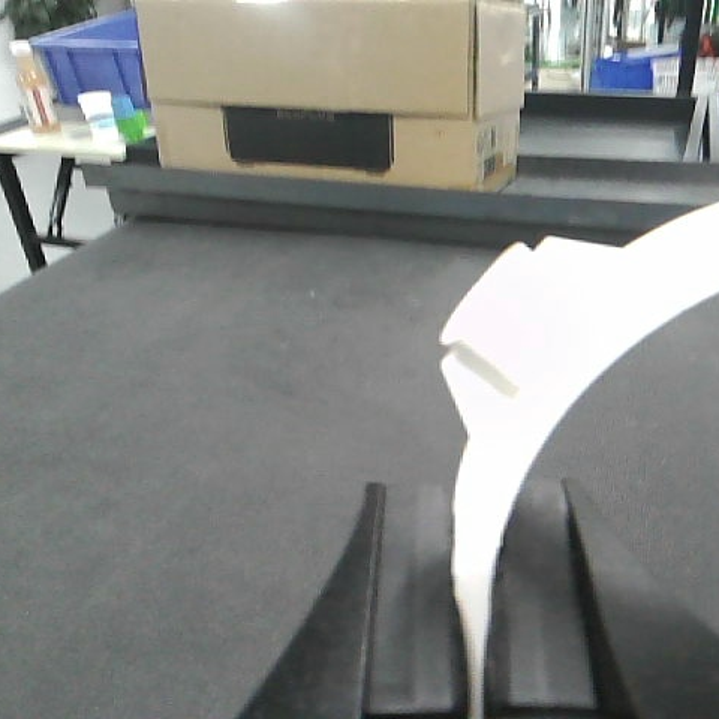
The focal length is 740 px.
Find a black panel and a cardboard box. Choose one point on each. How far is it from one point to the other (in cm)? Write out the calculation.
Black panel: at (309, 138), depth ≈ 96.5 cm
Cardboard box: at (324, 51), depth ≈ 91.2 cm
Offset in the image plane ≈ 9.6 cm
Depth offset = 96.5 - 91.2 = 5.3 cm
Distance = sqrt(offset in the image plane^2 + depth offset^2) = sqrt(9.6^2 + 5.3^2) = 11.0 cm
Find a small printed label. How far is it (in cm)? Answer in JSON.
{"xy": [489, 146], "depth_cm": 96.8}
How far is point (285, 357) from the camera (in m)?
0.742
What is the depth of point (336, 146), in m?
0.961
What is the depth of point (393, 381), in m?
0.699
